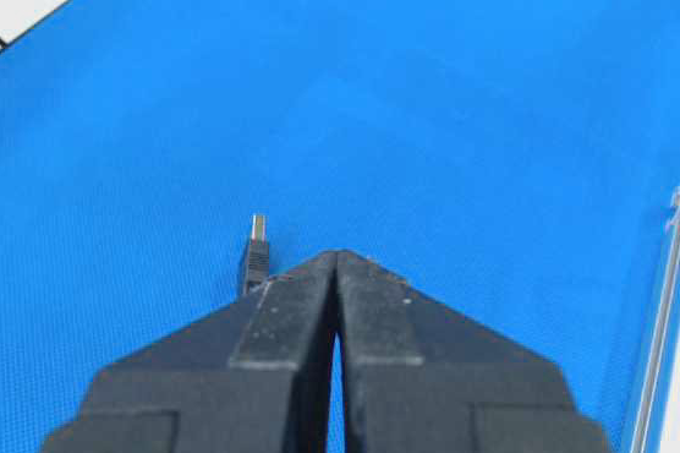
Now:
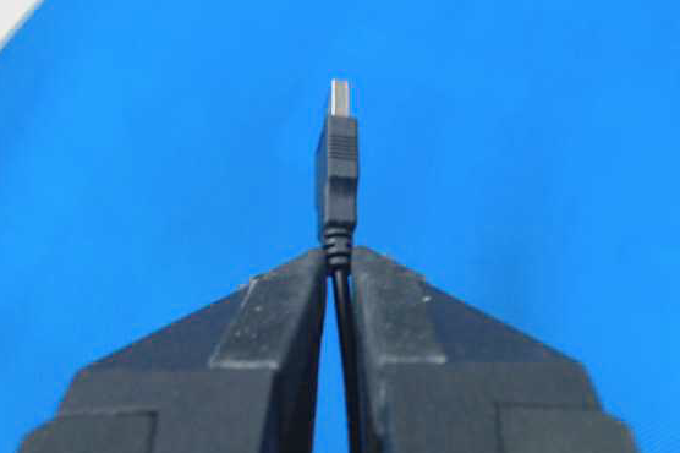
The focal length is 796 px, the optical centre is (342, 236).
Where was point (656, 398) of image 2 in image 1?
hidden
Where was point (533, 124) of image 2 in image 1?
[479, 176]
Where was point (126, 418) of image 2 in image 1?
on the gripper
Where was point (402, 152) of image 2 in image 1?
[364, 180]
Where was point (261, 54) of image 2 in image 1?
[250, 80]
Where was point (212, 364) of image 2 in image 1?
on the gripper
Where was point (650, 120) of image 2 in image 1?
[578, 189]
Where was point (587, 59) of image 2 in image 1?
[531, 131]
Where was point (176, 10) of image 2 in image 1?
[179, 31]
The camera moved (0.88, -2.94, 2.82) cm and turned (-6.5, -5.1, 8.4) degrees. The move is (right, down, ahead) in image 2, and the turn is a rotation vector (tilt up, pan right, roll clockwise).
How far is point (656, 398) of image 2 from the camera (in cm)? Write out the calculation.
Match in image 1: hidden, so can't triangulate
Estimated depth ~ 22.5 cm
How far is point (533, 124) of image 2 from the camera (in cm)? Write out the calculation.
Match in image 1: (479, 176)
Lens distortion: small
With the camera's turn undone = (479, 176) rotated by (6.5, 5.1, -8.4) degrees = (539, 57)
Shift in y = 57 - 124 = -67 px
Pixels from centre = 57 - 236 = -179 px
Depth = (focal length * move down - pixels from centre * move ahead) / shift = (796 * (-2.94) - (-179) * 2.82) / (-67) = (-2340.24 - (-504.78)) / (-67) = -1835.46 / (-67) = 27.4 cm
